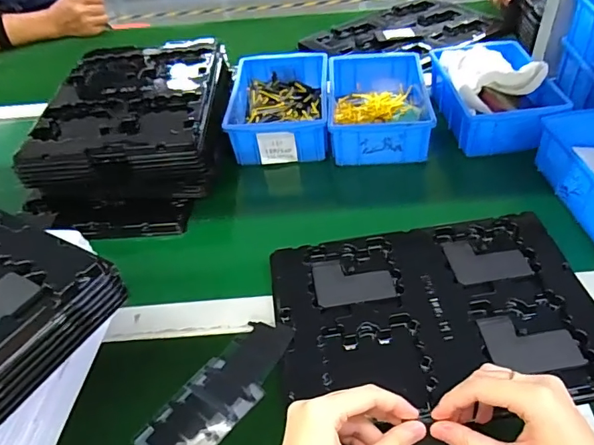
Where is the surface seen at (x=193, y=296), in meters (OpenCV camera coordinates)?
(-0.159, 0.120, 0.738)

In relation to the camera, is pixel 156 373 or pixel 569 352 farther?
pixel 156 373

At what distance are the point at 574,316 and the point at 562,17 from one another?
0.521 metres

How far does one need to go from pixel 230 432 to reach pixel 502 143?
19.19 inches

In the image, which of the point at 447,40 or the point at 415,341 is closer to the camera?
the point at 415,341

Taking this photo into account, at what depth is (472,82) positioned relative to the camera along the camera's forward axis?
65.4 cm

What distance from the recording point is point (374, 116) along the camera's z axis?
676mm

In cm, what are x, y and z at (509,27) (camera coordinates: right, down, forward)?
(42.4, -38.2, 93.2)

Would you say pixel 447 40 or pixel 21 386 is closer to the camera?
pixel 21 386

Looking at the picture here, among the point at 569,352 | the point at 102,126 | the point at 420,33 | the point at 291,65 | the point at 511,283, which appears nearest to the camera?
the point at 569,352

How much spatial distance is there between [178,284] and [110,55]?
379 mm

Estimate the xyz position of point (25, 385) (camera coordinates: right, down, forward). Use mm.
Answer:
(-189, 116, 333)

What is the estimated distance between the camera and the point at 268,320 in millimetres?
455

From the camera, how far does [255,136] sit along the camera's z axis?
25.04 inches

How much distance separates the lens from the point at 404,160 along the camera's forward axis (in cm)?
63.4

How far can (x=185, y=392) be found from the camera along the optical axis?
414 mm

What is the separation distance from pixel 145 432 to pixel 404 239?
0.313 metres

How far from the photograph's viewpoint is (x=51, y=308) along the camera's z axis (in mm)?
333

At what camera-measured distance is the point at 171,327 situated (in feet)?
1.552

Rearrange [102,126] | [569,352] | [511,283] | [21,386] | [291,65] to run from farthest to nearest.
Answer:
[291,65]
[102,126]
[511,283]
[569,352]
[21,386]

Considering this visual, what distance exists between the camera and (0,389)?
316mm

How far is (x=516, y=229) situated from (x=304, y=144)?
293mm

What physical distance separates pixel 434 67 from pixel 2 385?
664mm
